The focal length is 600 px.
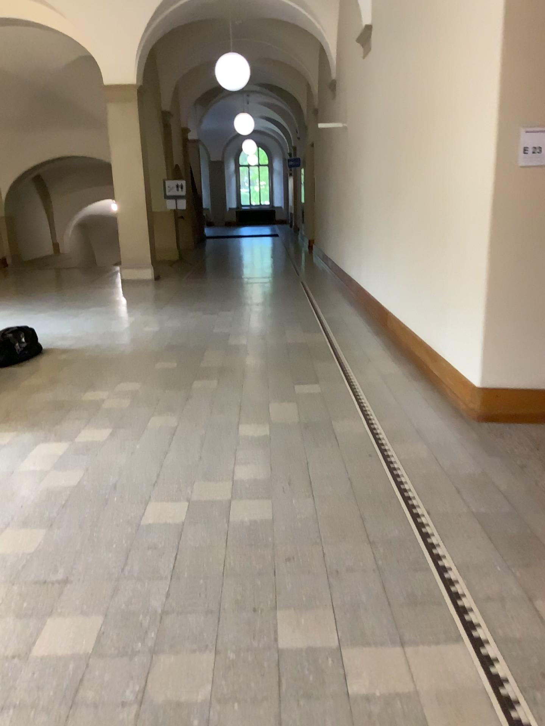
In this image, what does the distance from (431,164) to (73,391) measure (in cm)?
312

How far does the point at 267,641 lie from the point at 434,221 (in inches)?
129

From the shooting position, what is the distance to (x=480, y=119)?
365cm

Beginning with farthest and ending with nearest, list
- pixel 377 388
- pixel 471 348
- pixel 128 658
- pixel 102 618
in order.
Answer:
pixel 377 388 > pixel 471 348 > pixel 102 618 > pixel 128 658

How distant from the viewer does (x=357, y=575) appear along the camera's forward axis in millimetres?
2295

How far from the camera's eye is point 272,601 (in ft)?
7.09

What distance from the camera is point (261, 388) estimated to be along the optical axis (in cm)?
451

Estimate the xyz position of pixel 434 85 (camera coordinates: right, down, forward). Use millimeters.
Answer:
(1146, -1899, 4230)

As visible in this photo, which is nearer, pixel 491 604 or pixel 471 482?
pixel 491 604

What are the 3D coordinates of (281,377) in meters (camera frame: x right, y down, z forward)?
(0.08, 0.18, 4.75)

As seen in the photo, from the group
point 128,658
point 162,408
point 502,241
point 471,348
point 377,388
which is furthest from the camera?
point 377,388

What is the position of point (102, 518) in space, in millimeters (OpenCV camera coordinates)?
(-773, 750, 2750)

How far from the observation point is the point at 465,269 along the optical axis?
3.94 meters

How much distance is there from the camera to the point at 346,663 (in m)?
1.86

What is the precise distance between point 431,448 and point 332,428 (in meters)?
0.63

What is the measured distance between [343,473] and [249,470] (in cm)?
50

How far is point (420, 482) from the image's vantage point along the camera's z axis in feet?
9.94

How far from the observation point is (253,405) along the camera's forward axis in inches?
164

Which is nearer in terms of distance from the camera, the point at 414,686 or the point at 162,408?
the point at 414,686

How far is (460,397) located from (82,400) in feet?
8.73

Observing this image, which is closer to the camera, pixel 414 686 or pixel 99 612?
pixel 414 686

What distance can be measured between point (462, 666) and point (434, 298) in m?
3.04

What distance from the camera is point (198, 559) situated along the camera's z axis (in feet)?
7.97
